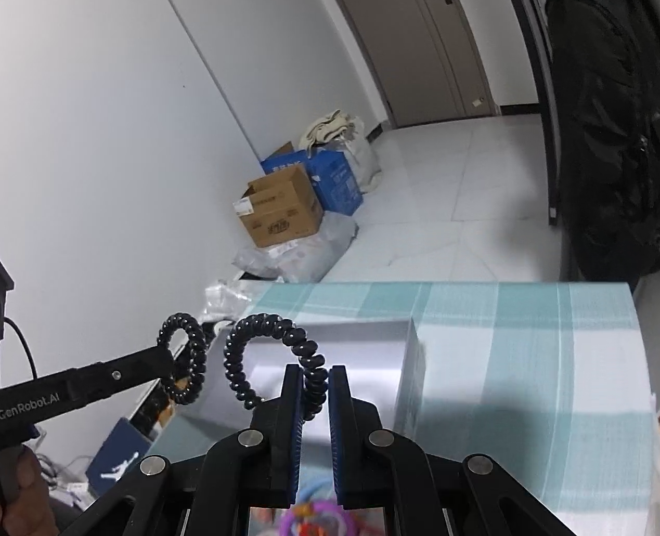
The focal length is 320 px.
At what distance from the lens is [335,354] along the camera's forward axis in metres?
0.264

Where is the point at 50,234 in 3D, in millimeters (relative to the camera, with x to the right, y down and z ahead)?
(-796, -115, 656)

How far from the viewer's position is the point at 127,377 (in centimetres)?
14.0

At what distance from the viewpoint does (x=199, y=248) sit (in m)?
1.109

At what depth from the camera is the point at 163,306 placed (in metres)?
0.986

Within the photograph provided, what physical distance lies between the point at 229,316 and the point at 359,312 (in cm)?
84.7

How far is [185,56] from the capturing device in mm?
978

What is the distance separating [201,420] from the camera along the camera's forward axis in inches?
8.38

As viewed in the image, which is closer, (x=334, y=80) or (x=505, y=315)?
(x=505, y=315)

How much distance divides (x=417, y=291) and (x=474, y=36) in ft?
7.362

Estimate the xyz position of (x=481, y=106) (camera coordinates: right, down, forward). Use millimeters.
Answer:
(1110, -1194, 1937)

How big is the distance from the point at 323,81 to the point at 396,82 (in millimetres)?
700

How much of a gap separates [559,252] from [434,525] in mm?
1018

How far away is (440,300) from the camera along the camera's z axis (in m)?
0.301

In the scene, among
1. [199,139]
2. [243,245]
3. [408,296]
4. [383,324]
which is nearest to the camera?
[383,324]

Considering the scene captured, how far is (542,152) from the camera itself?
1.294m

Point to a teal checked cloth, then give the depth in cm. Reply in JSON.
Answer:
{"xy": [542, 347], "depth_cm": 21.1}

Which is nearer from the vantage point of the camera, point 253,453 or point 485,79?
point 253,453
